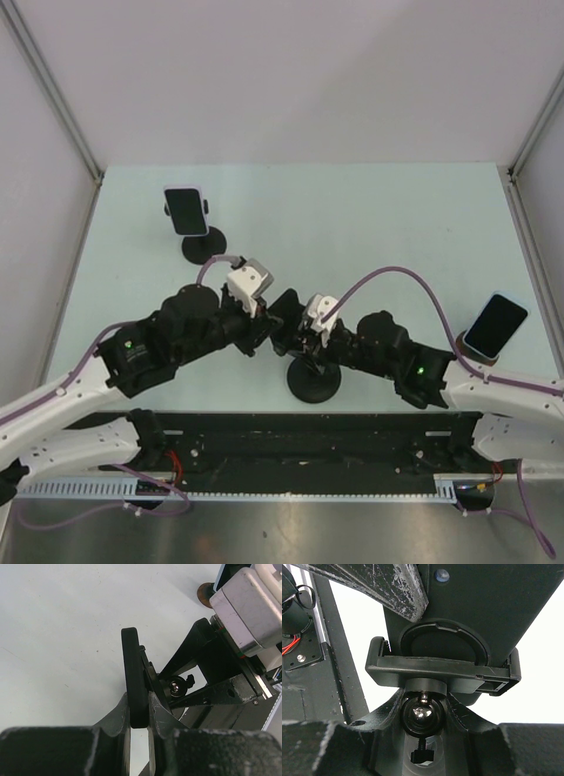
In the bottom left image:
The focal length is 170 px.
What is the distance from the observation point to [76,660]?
40.0 centimetres

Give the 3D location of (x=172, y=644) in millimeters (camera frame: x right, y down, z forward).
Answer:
(78, -71, 447)

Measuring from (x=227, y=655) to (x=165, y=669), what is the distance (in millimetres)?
72

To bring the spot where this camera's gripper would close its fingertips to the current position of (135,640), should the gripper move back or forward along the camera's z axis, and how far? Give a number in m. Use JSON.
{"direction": "back", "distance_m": 0.019}

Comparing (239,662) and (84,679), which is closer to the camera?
(239,662)

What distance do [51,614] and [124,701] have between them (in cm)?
41.5

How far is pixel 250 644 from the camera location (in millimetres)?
93

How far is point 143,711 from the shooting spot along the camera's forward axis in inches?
4.42

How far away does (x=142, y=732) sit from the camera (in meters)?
0.368

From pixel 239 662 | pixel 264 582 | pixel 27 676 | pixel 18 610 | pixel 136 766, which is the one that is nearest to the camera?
pixel 264 582

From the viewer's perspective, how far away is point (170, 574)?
523 mm

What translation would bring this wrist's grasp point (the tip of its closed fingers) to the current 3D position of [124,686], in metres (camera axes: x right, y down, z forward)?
(-0.040, 0.016, 0.246)

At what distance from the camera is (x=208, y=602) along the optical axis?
1.627 feet

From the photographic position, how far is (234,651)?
13.5 centimetres

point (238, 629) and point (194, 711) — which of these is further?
point (194, 711)

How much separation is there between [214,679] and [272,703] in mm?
373

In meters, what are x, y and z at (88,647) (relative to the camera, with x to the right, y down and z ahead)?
(-0.131, -0.057, 0.414)

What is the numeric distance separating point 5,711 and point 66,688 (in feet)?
0.407

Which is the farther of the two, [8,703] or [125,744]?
[8,703]

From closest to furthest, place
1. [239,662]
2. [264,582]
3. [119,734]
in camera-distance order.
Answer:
1. [119,734]
2. [264,582]
3. [239,662]

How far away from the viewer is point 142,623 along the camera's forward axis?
455mm

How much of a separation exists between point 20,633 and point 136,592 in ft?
1.034

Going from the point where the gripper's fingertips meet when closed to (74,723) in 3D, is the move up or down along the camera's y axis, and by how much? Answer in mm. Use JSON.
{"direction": "down", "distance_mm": 91}

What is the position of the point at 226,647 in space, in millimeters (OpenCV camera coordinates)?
(67, -19, 137)

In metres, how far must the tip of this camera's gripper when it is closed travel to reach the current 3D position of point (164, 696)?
0.044

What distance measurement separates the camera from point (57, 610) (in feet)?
1.428

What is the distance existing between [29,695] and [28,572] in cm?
34.0
